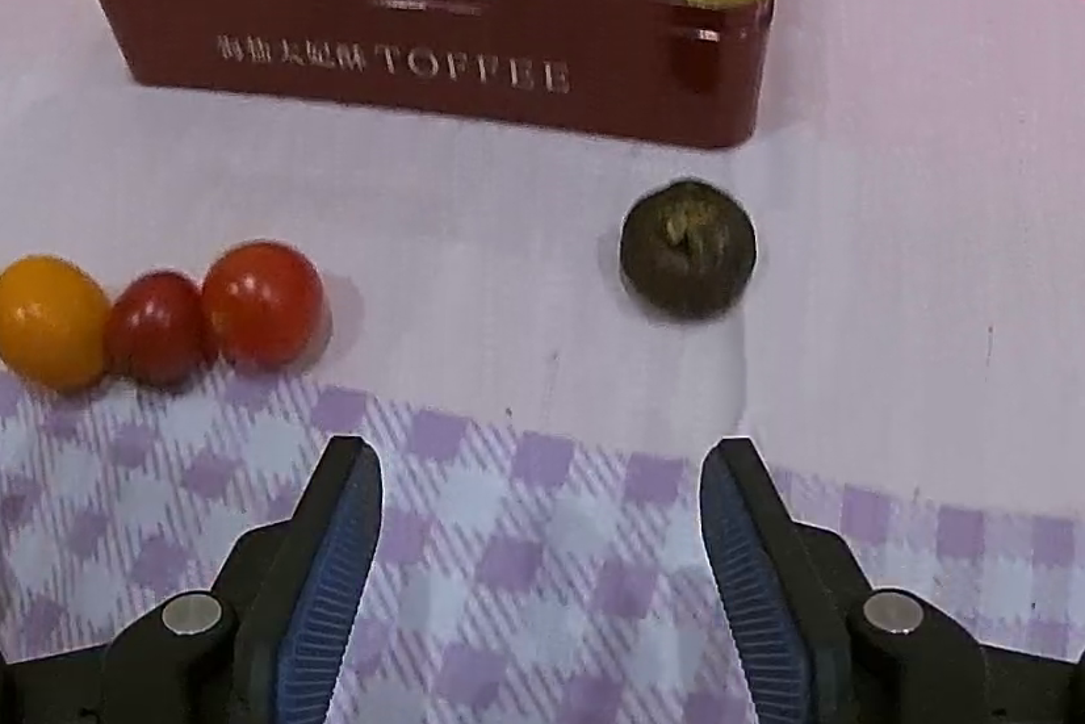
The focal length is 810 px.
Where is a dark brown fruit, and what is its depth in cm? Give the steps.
Position in the image: (688, 248)
Endpoints: (687, 179), (687, 322)
Span in the image = 322 - 179 = 143 px
Actual span ~ 3.6 cm
Depth = focal length * actual span / span in the image = 810 * 3.6 / 143 = 20.4 cm
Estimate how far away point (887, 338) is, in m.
0.192
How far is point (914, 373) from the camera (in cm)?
18.5
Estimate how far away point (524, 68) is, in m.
0.229
